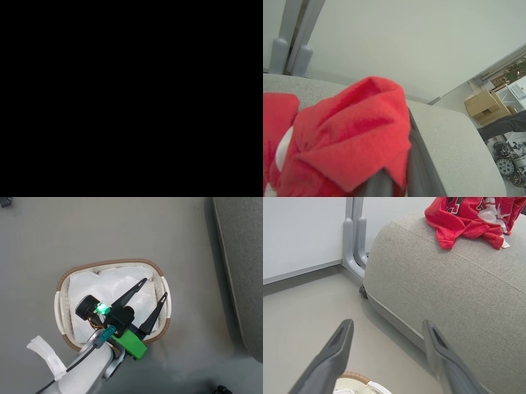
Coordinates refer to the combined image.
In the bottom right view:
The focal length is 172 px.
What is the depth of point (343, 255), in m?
0.71
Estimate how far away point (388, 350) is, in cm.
54.3
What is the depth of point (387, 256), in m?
0.43
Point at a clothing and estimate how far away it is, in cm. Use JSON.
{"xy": [464, 219], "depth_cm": 34.4}
